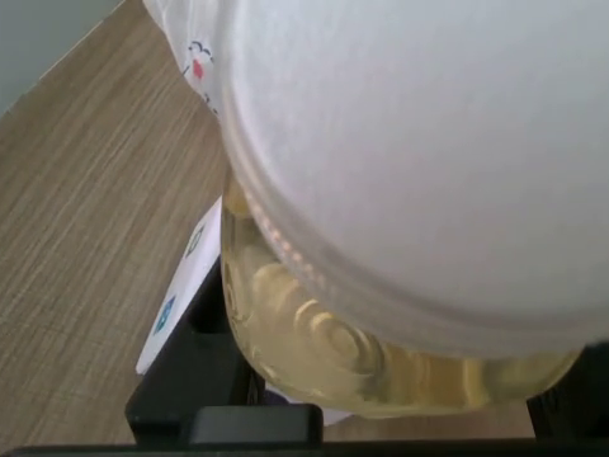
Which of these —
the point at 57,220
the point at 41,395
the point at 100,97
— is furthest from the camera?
the point at 100,97

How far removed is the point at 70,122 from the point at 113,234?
0.265 ft

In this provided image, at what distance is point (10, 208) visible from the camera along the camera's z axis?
8.73 inches

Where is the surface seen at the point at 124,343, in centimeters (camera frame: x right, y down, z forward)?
(-8.8, 5.7, 21.3)

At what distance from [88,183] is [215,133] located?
10.1 cm

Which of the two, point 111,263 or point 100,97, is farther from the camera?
point 100,97

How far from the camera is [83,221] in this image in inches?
9.28

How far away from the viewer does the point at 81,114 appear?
27.1 cm

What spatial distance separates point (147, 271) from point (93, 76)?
14.7 cm

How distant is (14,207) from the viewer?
22.3 cm

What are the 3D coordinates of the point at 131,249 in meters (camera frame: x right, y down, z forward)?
(-0.096, 0.012, 0.241)

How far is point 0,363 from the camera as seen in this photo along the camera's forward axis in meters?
0.187

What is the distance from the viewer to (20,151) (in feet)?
0.786

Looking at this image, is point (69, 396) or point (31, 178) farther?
point (31, 178)

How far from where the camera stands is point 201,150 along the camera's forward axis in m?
0.304

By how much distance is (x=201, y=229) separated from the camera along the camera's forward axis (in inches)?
9.81

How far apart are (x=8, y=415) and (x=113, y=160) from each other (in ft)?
0.478
